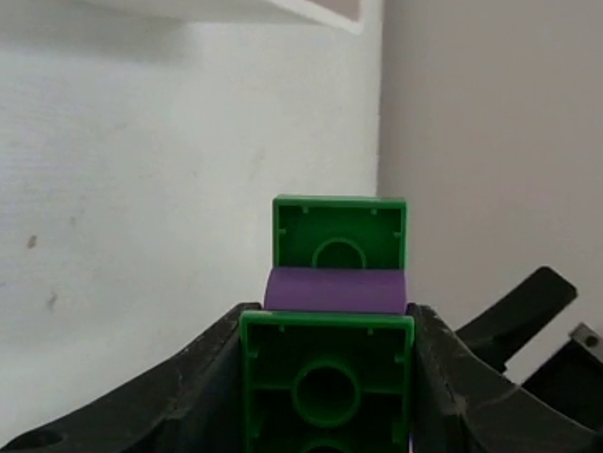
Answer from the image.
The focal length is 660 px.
1. Quick one: depth of the spot at pixel [266, 4] in mm? Reply in plain English.
Looks like 243 mm.
2. How far does the spot at pixel [281, 89] lie from the point of view of this shot in mm? Reply in plain English.
It's about 489 mm away.
3. Identify the one closer to the camera: the spot at pixel [486, 40] or the spot at pixel [162, 259]. Reply in plain English.
The spot at pixel [162, 259] is closer to the camera.
4. Let me know the depth of the spot at pixel [415, 117]. Use mm. Reply in plain English.
811 mm.
